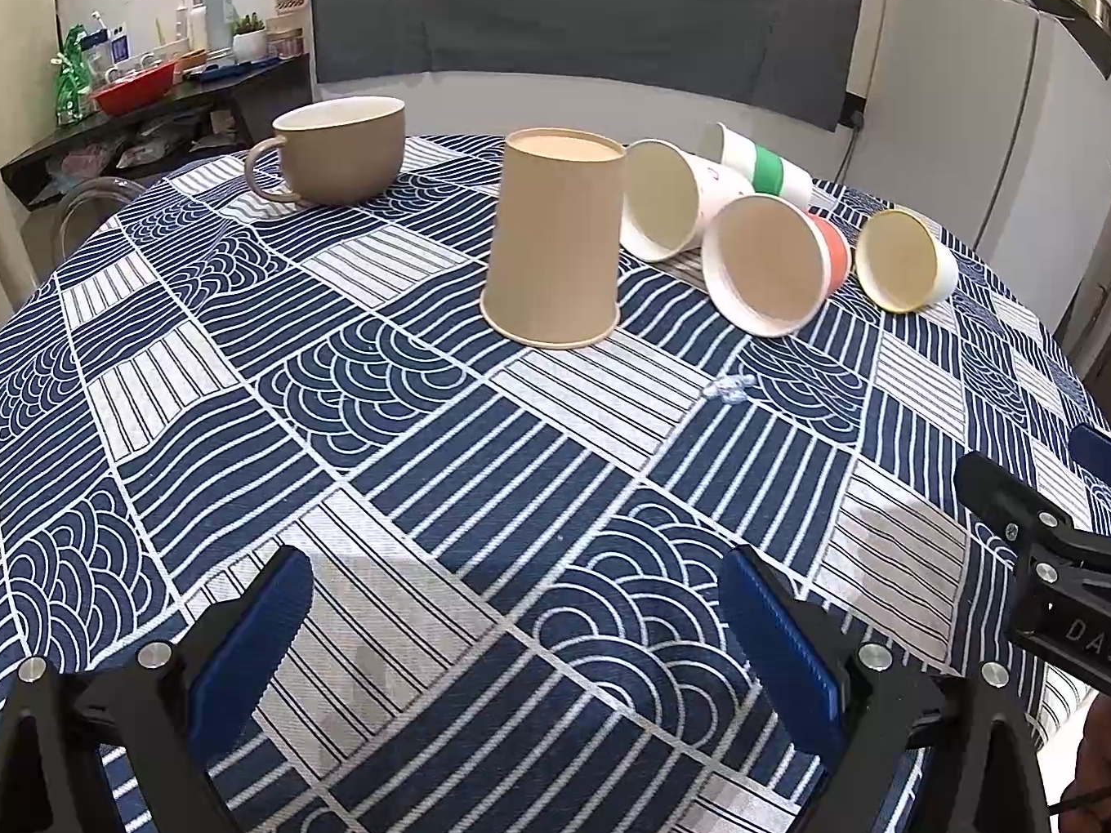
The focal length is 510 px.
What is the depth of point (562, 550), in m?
0.16
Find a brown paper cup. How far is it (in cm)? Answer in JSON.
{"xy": [552, 269], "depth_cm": 20.7}
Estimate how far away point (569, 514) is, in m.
0.17
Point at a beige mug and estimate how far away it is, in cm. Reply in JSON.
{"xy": [343, 147], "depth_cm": 29.3}
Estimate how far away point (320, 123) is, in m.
0.32
